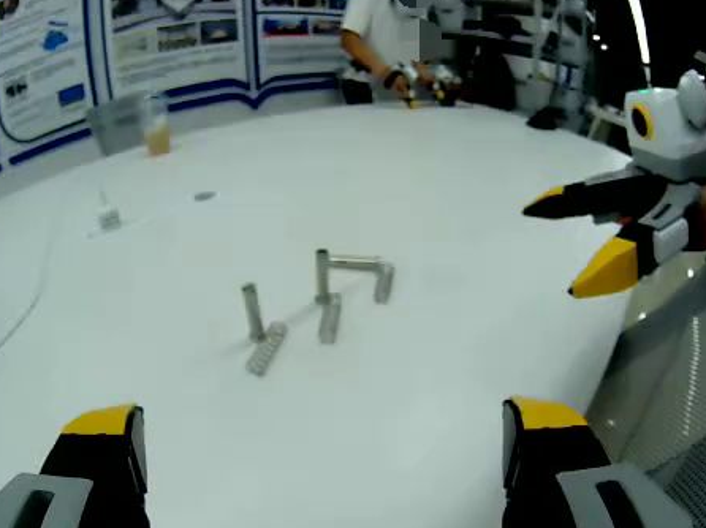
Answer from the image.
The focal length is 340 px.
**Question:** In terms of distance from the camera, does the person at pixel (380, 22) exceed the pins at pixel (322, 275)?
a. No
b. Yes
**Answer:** b

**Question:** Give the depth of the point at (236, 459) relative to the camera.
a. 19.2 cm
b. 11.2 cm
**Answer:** a

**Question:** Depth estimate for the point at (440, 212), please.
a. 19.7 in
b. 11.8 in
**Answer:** a

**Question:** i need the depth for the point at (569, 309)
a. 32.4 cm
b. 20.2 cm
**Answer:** a

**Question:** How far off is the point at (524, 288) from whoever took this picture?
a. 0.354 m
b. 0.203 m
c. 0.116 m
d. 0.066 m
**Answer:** a

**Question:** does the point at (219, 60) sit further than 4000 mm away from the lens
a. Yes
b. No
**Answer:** b

